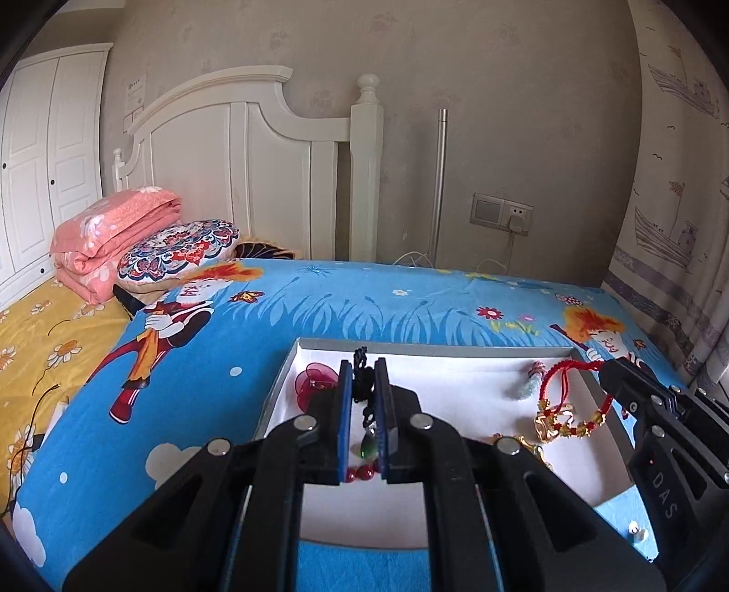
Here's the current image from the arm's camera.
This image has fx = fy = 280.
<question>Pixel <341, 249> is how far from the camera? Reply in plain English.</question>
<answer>Depth: 858 mm.</answer>
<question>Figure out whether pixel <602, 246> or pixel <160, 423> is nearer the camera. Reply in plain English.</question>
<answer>Pixel <160, 423>, I think.</answer>
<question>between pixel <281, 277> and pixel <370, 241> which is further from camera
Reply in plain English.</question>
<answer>I think pixel <370, 241>.</answer>
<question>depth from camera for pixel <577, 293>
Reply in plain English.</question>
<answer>Approximately 435 mm.</answer>
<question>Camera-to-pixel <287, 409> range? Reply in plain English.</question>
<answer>Roughly 209 mm.</answer>
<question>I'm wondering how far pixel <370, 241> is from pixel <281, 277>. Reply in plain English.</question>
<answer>About 434 mm.</answer>
